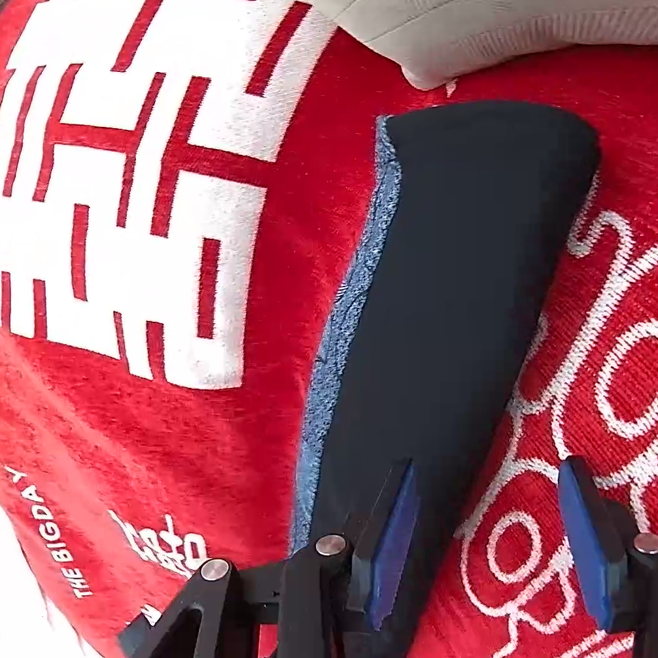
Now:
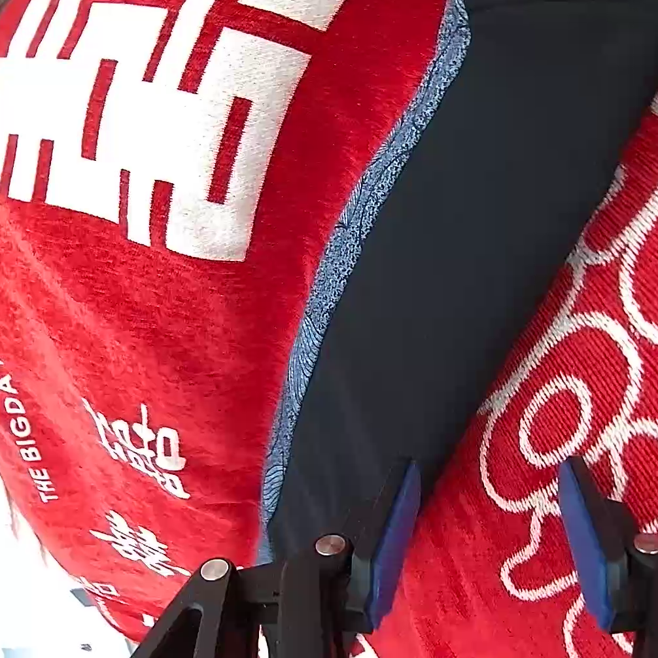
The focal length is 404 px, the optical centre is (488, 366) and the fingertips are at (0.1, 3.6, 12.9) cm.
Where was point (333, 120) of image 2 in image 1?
[298, 247]
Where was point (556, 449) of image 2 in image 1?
[517, 570]
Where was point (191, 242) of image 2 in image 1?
[190, 375]
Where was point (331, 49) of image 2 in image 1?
[283, 179]
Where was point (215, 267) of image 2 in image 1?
[215, 395]
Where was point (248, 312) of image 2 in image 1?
[252, 431]
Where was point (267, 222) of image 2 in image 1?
[255, 350]
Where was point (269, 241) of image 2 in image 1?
[260, 367]
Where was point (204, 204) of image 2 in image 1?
[195, 340]
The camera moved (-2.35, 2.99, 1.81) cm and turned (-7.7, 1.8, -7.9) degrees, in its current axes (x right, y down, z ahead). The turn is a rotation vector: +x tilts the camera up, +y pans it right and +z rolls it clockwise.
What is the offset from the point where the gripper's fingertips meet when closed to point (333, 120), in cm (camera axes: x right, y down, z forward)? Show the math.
Match in image 1: (298, 247)
Lens distortion: too large to triangulate
Estimated depth ~ 22.3 cm
Right of the camera ~ -10.6 cm
Down from the camera ~ -16.9 cm
From the fingertips = (right, down, depth) - fingertips = (-10.6, -16.9, 22.3) - (0.1, 3.6, 12.9) = (-10.7, -20.5, 9.4) cm
Is that point where the fingertips would close? no
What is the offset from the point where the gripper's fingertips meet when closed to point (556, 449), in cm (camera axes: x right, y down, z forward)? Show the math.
Match in image 1: (517, 570)
Lens distortion: noticeable, but triangulation still works here
Corrected for the turn = (517, 570) rotated by (7.7, -1.8, 7.9) degrees = (480, 507)
Disparity in x = 480 - 556 = -76 px
Pixels from centre = 480 - 488 = -8 px
Depth = (focal length * move right - pixels from centre * move ahead) / disparity = (404 * (-2.35) - (-8) * 1.81) / (-76) = (-949.4 - (-14.48)) / (-76) = -934.92 / (-76) = 12.3 cm
Right of the camera = (x - centre x) * depth / focal length = (556 - 488) * 12.3 / 404 = 2.1 cm
Down from the camera = (y - centre y) * depth / focal length = (449 - 366) * 12.3 / 404 = 2.5 cm
From the fingertips = (right, down, depth) - fingertips = (2.1, 2.5, 12.3) - (0.1, 3.6, 12.9) = (2.0, -1.1, -0.6) cm
Is that point where the fingertips would close? maybe
